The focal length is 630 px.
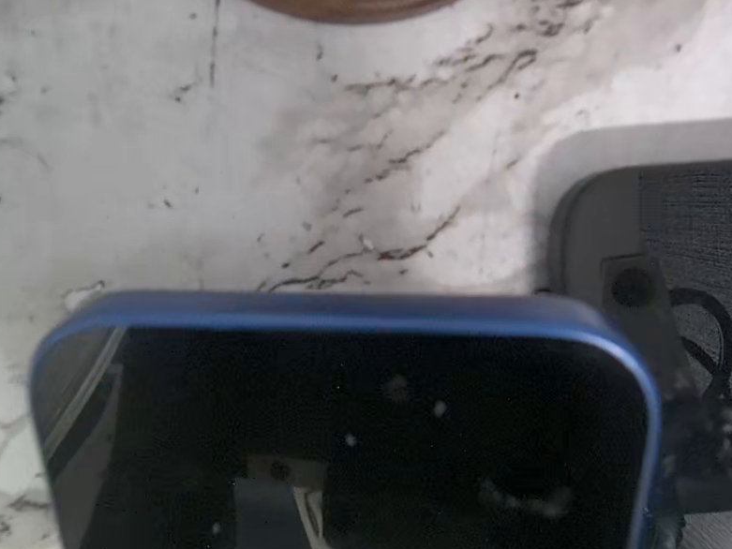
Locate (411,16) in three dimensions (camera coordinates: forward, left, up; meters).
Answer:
(0.117, -0.008, 0.044)

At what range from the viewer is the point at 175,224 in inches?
4.58

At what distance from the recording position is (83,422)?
78 mm

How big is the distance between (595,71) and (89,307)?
0.328 feet

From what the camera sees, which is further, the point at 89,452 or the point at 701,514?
the point at 701,514

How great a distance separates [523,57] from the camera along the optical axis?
122mm

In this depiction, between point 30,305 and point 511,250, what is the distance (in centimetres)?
9.2

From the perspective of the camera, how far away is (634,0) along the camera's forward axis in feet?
0.407

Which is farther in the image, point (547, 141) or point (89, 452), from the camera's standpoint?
point (547, 141)

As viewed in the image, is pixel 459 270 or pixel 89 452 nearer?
pixel 89 452

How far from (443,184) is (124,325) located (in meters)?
0.068

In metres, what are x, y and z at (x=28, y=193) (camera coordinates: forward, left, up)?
(0.113, 0.062, 0.014)

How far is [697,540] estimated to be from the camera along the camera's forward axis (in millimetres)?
124

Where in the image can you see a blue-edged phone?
[337, 454]

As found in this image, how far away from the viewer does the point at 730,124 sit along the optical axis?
0.420ft

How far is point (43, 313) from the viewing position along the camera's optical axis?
11.5 centimetres

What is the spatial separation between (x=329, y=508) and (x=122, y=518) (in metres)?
0.028

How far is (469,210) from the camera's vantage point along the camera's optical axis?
12.3 centimetres
